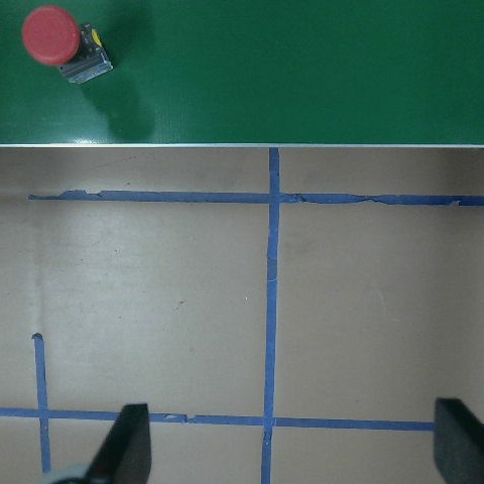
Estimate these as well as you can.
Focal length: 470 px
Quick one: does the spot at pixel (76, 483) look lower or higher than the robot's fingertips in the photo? lower
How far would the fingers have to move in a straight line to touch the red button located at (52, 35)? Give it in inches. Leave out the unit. 12.0
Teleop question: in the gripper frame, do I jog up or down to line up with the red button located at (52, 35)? up
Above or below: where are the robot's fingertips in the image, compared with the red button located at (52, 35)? below
